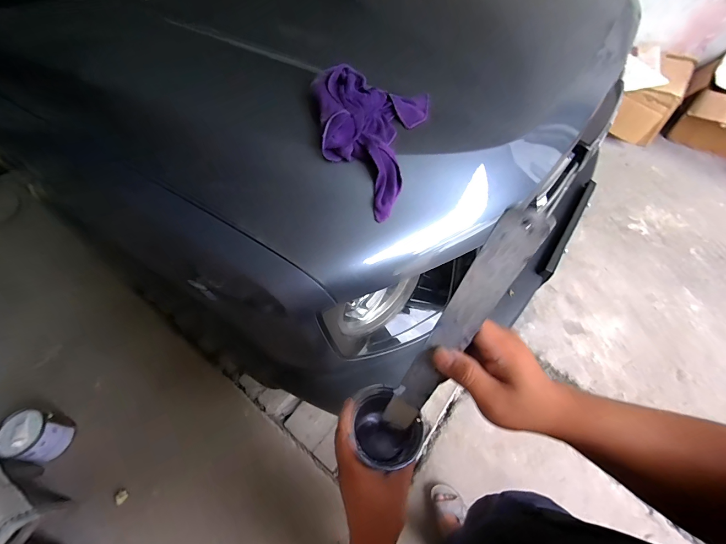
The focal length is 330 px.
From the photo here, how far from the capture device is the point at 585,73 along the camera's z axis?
1.119 m

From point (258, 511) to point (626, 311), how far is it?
172.8cm

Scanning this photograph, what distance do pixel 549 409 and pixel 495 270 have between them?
0.425 ft

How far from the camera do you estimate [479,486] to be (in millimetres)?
1174

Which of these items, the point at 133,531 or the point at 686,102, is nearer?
the point at 133,531

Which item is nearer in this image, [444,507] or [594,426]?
[594,426]

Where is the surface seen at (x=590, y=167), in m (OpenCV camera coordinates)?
(0.800, -0.367, 1.154)

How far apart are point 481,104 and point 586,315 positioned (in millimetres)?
1101

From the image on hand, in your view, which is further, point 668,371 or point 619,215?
point 619,215

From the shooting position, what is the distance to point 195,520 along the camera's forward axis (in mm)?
1163

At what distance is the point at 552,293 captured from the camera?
1.553 metres

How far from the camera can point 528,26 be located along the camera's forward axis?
4.052 feet

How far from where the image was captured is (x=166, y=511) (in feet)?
3.861

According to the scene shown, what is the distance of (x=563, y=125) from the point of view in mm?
1287

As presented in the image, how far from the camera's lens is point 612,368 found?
1.345 metres

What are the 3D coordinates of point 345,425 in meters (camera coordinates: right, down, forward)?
(-0.019, 0.171, 0.364)

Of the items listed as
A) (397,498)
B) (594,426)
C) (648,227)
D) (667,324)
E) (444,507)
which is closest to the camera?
(594,426)

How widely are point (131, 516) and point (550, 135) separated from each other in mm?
2133

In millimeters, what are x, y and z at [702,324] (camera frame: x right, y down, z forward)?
(1481, 227, 1432)

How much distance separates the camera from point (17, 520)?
966 millimetres

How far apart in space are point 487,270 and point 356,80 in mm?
436

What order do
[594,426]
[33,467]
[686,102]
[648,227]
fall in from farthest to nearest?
[686,102] → [648,227] → [33,467] → [594,426]

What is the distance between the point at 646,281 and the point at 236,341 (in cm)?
184.6
